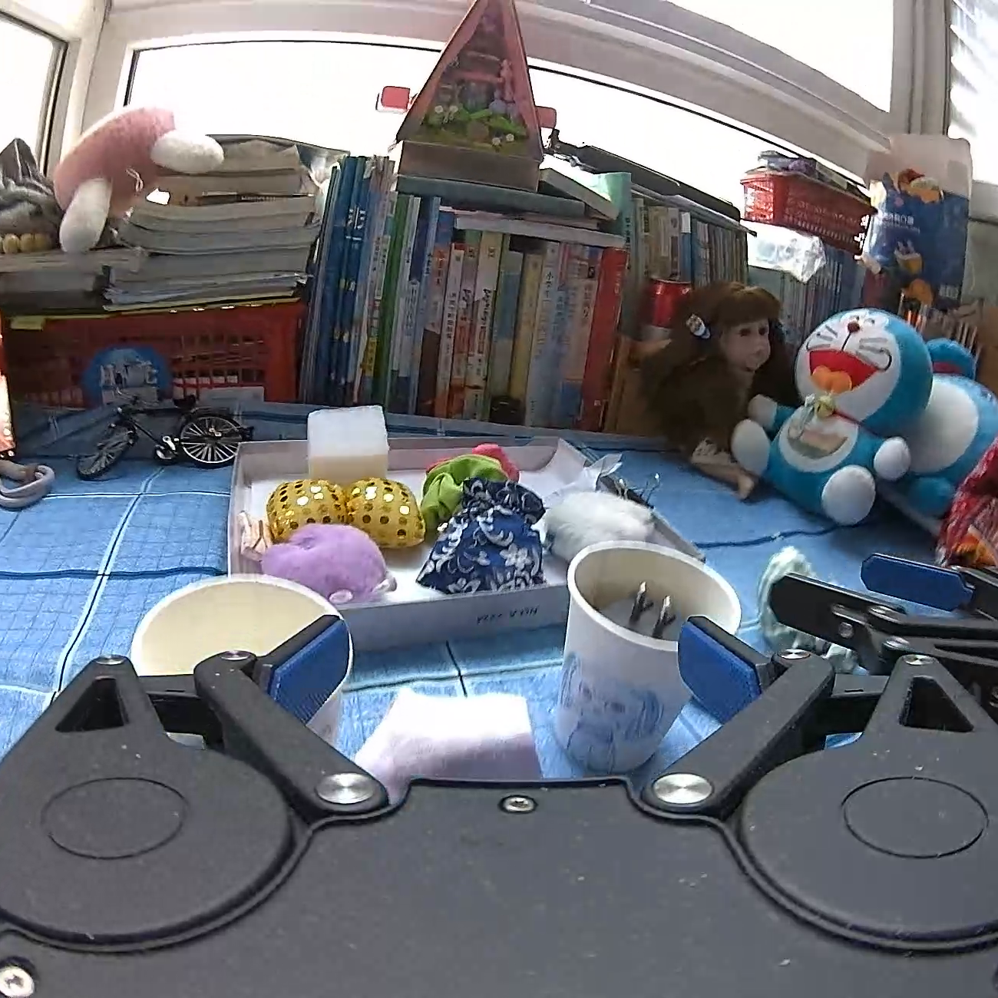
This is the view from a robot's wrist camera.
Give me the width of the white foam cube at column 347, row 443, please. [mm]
60
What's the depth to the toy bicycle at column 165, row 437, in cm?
45
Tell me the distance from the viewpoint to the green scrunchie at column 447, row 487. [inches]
16
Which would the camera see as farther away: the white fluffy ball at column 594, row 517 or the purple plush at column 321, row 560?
white fluffy ball
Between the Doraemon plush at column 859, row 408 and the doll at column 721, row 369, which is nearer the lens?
Doraemon plush
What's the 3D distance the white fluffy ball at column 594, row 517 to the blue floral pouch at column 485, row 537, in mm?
80
